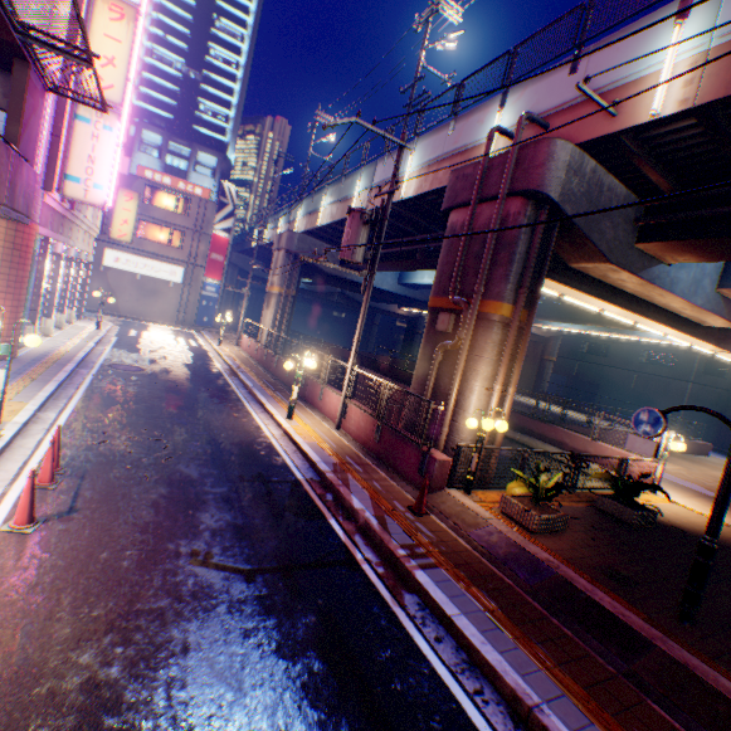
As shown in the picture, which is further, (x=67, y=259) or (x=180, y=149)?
(x=180, y=149)

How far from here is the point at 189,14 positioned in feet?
184

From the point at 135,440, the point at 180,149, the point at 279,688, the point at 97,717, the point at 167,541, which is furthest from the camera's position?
the point at 180,149

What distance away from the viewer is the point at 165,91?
56.7 metres

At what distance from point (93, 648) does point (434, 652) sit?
12.8 ft

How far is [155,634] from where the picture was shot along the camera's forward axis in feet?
14.9

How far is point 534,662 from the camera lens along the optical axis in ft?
16.8

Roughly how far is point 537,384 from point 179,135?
60.1 meters

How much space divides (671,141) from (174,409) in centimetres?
1513

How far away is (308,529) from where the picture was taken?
7.48 m

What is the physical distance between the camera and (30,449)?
802 centimetres

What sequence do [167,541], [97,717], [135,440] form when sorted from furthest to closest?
1. [135,440]
2. [167,541]
3. [97,717]

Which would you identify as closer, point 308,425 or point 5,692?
point 5,692

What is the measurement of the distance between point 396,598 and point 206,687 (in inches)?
114

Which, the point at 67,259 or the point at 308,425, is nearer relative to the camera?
the point at 308,425

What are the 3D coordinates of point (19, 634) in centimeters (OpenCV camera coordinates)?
(-354, 275, 417)

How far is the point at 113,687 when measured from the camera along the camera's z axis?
386 centimetres

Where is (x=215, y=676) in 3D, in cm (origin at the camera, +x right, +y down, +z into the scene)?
(-155, 321, 421)

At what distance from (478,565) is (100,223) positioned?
91.3 ft

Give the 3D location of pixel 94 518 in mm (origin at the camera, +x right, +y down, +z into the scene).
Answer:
(-4219, 2393, 6329)

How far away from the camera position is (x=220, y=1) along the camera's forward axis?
5761cm

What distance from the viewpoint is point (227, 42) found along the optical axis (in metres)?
58.9

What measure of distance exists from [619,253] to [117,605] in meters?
13.8
